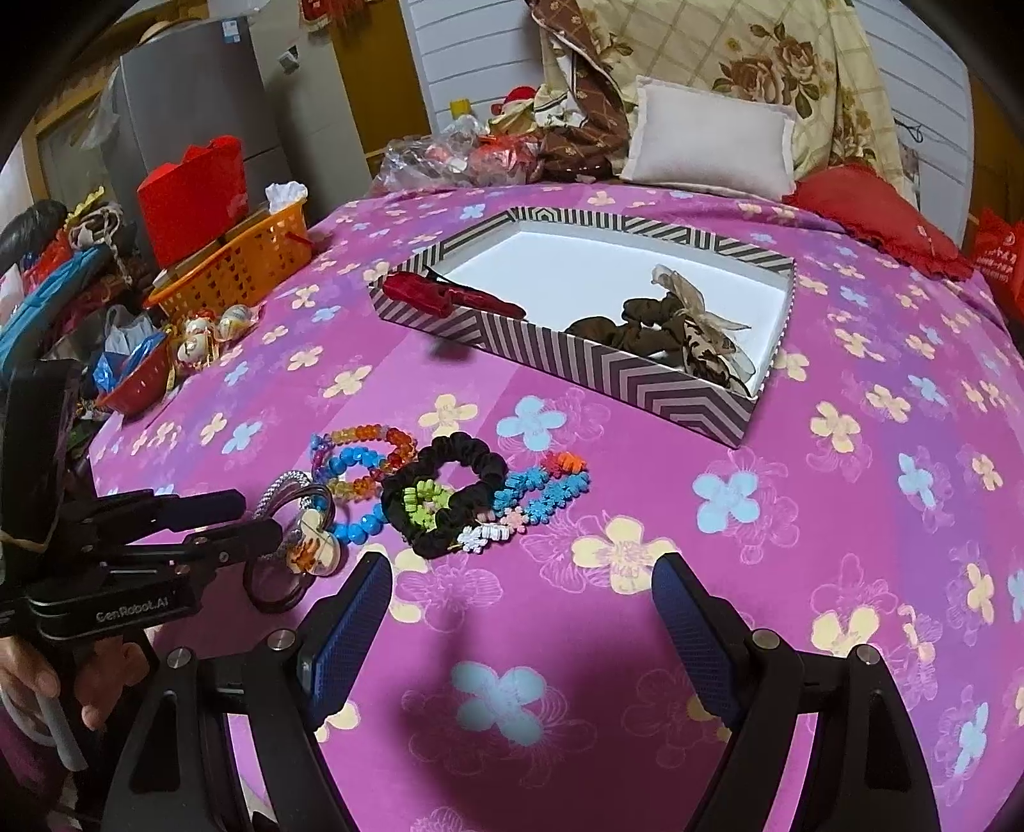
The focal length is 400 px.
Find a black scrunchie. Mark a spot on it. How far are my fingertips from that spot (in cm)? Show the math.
Where the fingertips would meet: at (518, 564), depth ≈ 12.9 cm
Black scrunchie: at (460, 448), depth ≈ 21.0 cm
Ahead = object depth − fingertip depth = 21.0 − 12.9 = 8.1 cm
Right of the fingertips ≈ -3.1 cm
Down from the fingertips ≈ -4.0 cm
Distance = √(ahead² + right² + down²) = √(8.1² + (-3.1)² + (-4.0)²) = 9.6 cm
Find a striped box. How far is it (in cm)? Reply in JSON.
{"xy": [677, 397], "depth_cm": 19.3}
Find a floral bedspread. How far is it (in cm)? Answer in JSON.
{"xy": [524, 686], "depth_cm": 13.7}
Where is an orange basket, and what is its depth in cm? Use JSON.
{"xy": [264, 249], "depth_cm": 48.4}
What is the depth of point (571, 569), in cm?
16.7
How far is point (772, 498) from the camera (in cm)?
16.8
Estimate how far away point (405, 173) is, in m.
0.751
